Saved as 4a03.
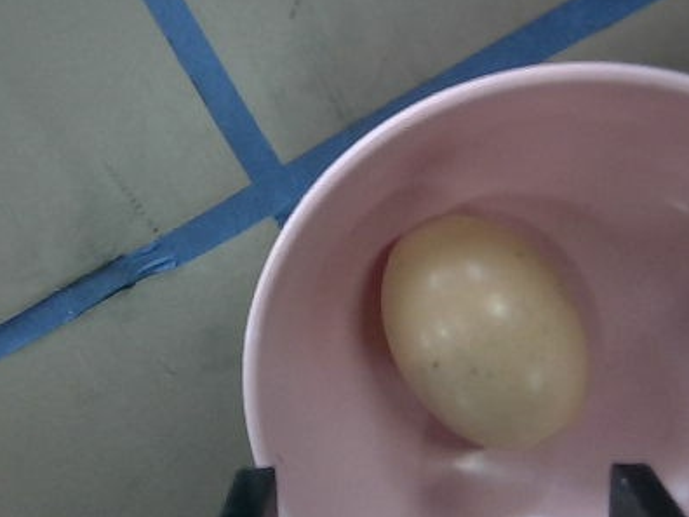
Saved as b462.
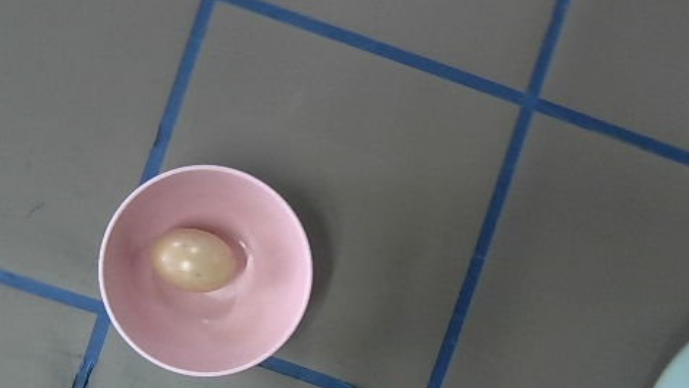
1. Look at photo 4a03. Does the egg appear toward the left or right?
right
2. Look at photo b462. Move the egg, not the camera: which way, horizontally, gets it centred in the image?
right
